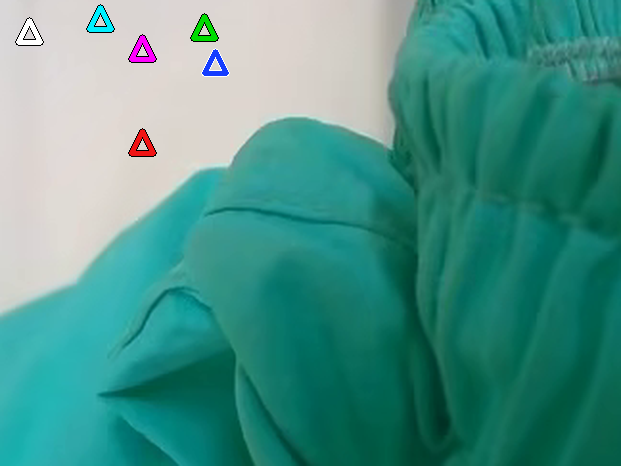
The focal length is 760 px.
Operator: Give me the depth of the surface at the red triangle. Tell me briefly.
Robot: Close to 222mm.
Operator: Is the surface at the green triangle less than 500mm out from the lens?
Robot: Yes
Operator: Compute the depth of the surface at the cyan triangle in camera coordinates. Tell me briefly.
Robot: Close to 258mm.
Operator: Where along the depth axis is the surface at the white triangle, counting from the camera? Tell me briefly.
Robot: 261mm.
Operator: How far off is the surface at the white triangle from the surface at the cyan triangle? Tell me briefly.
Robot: Just about 23mm.
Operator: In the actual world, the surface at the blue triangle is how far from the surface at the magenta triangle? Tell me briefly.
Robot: Somewhere around 26mm.
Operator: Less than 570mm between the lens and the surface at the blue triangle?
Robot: Yes
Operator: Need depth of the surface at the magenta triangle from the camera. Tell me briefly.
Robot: 245mm or so.
